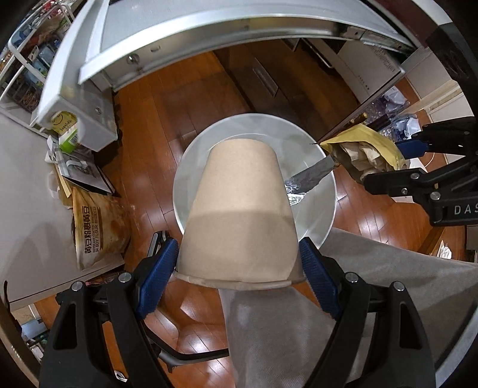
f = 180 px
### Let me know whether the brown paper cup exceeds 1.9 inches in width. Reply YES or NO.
YES

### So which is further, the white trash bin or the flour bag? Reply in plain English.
Looking at the white trash bin and the flour bag, the one further back is the flour bag.

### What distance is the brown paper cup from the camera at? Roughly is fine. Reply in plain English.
The scene depth at the brown paper cup is 4 inches.

